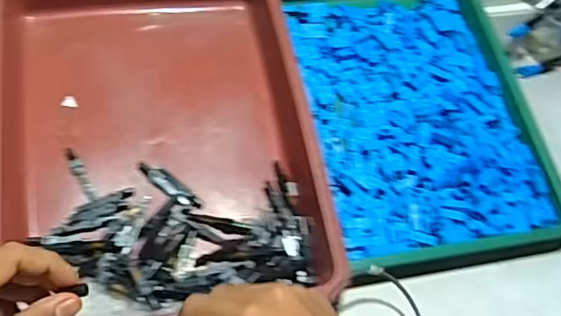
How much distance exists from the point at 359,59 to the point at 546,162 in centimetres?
20.2

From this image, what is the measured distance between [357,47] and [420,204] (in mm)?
177

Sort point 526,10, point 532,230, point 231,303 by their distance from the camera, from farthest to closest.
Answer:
point 526,10 > point 532,230 > point 231,303

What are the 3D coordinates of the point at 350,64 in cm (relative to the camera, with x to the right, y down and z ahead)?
(7.2, -9.7, 59.3)

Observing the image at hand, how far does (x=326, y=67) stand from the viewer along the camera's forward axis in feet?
1.936

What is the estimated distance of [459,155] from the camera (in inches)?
22.06

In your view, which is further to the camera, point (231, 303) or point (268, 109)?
point (268, 109)

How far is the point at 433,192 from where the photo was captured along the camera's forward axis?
53.6cm

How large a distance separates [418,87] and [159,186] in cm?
27.9

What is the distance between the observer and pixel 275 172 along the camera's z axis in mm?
534

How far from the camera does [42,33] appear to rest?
0.545 meters

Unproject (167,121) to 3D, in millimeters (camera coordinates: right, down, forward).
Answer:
(-108, -35, 549)

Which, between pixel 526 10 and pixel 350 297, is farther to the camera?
pixel 526 10

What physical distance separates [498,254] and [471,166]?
82mm

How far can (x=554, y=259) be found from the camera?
0.541 meters

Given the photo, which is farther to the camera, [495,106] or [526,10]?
[526,10]

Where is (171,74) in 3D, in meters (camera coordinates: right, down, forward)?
(-0.109, -0.084, 0.574)

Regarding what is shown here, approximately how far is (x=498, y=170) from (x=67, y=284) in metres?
0.389

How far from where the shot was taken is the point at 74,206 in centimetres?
48.5

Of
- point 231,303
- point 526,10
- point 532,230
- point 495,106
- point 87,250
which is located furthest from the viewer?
point 526,10

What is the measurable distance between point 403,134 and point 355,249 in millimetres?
131

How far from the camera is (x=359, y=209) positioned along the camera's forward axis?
522 millimetres

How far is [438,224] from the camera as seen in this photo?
1.692 ft
